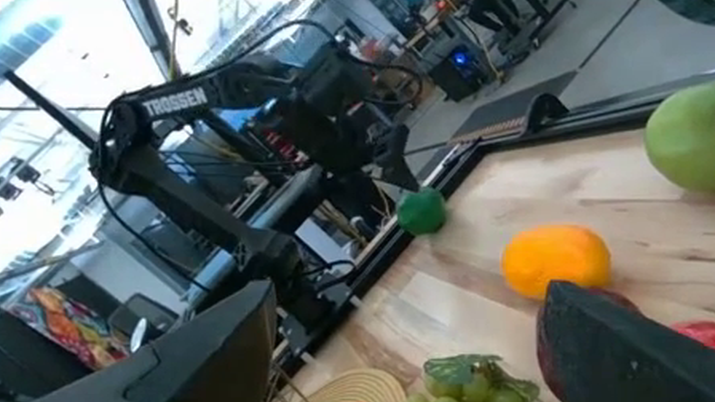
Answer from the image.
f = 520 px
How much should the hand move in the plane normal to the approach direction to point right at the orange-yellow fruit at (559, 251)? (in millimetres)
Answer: 129 millimetres right and 99 millimetres down
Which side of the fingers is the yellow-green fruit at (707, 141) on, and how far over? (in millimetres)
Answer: 213 millimetres right
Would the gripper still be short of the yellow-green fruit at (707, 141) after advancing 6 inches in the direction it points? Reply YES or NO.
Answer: YES
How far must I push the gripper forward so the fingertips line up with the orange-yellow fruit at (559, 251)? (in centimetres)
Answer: 25 centimetres
